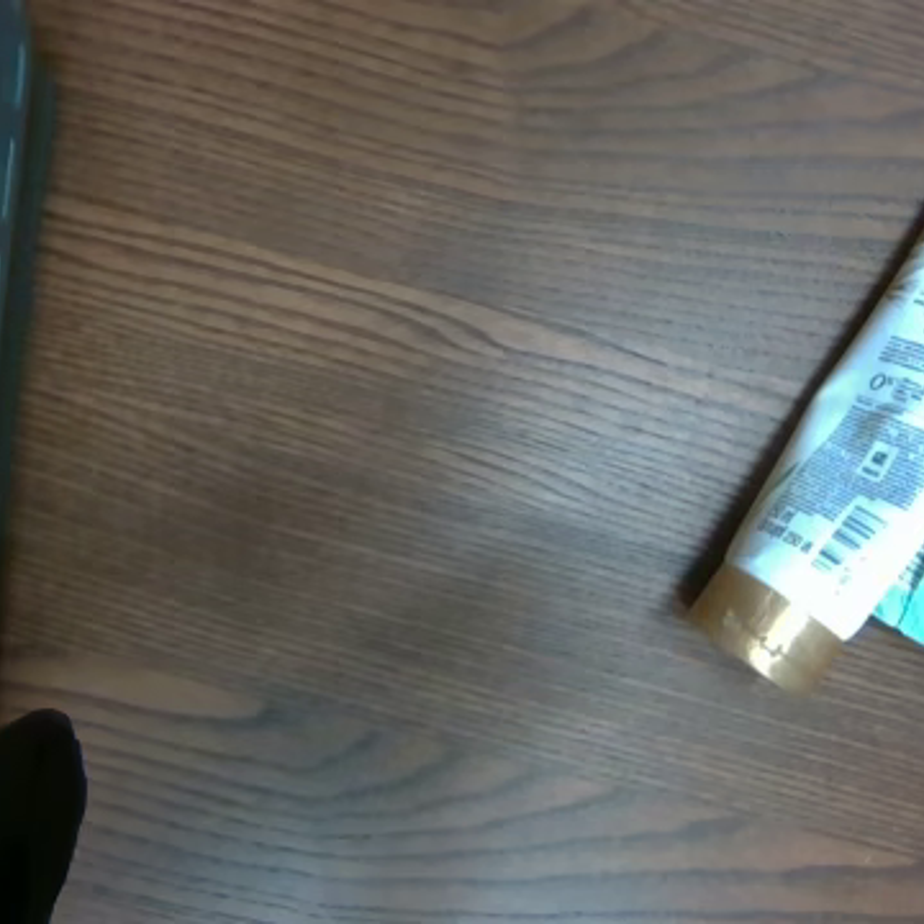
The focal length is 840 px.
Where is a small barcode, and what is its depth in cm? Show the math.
Position in the image: (858, 524)
Edges: (816, 567), (871, 513)
Size in the image = √((871 − 816)² + (567 − 513)²) = 77 px
Actual size ≈ 2.6 cm
Depth = focal length × actual size ÷ size in the image = 840 × 2.6 ÷ 77 = 28.4 cm
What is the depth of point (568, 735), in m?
0.313
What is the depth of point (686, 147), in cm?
31.6
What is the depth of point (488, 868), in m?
0.311
